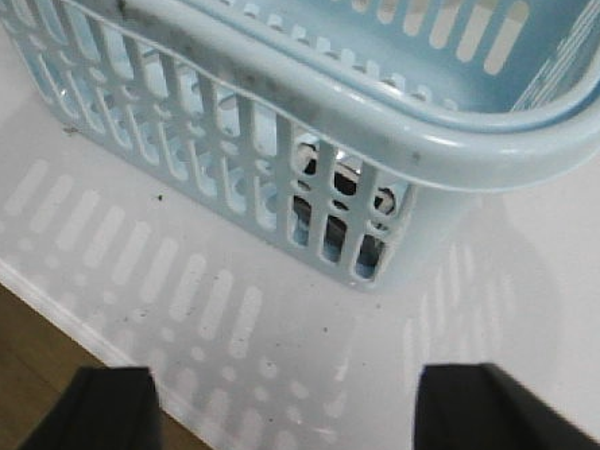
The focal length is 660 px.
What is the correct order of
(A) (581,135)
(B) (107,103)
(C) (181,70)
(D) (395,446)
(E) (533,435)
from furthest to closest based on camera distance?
(B) (107,103) → (D) (395,446) → (C) (181,70) → (A) (581,135) → (E) (533,435)

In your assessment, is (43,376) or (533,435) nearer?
(533,435)

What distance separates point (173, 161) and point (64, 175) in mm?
80

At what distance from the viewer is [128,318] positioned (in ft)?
1.170

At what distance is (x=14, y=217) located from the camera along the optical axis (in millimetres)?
381

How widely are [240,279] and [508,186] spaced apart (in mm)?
195

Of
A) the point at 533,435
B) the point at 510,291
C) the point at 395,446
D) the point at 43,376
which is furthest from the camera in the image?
the point at 43,376

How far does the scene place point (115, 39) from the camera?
294 millimetres

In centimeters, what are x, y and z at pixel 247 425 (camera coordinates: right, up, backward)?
(-2.7, -10.2, -33.5)

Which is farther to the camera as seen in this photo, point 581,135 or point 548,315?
point 548,315

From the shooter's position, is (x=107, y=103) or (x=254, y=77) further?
(x=107, y=103)

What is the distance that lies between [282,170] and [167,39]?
3.60 inches

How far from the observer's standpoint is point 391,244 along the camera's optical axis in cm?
30.0

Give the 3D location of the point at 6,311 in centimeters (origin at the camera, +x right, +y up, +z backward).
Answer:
(-52.6, -15.6, -117.2)

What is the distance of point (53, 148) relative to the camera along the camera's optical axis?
40.5 cm

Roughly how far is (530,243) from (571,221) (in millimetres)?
32

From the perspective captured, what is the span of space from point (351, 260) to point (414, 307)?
0.063 metres

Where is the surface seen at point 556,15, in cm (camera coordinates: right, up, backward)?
(13.7, 11.3, -36.8)

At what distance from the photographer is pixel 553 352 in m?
0.369

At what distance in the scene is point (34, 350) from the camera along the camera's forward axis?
1.142 m

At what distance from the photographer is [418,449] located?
0.110m

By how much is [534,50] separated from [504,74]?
0.028 meters

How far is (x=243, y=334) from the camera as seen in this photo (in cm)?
35.8
